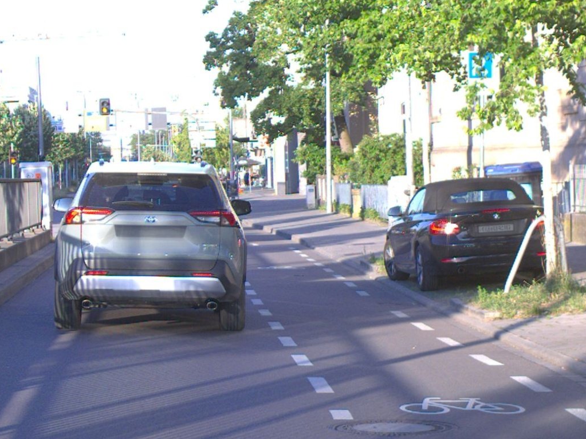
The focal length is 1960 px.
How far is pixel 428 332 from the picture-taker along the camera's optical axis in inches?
756

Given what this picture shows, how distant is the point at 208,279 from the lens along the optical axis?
1769 cm

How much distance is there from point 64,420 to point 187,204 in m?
5.98

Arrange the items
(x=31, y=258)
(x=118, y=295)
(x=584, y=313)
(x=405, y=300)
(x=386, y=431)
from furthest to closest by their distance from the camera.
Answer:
(x=31, y=258) > (x=405, y=300) > (x=584, y=313) > (x=118, y=295) > (x=386, y=431)

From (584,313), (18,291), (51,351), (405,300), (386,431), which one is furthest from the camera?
(405,300)

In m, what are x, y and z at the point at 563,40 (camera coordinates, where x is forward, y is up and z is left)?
(22.68, 2.04, -3.09)

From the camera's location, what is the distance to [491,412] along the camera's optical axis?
1257cm

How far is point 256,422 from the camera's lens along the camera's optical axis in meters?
12.2

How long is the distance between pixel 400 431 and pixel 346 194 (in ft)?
195

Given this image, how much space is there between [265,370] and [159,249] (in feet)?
9.88

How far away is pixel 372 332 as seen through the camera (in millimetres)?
19238

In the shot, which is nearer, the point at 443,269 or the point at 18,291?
the point at 18,291

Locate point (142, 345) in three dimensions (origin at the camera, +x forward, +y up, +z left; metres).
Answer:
(17.40, -1.11, 1.34)

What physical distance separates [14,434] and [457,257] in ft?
45.8

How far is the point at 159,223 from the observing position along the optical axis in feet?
58.2

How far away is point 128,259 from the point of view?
58.4 ft

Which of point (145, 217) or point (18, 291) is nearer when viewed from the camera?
point (145, 217)

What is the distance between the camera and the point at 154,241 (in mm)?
17913

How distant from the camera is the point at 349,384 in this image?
14.2 meters

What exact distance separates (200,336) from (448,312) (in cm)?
436

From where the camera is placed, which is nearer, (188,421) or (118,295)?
(188,421)

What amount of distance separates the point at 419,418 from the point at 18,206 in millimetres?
18070

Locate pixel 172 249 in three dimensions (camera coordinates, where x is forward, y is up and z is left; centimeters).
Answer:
(1787, -28, 110)
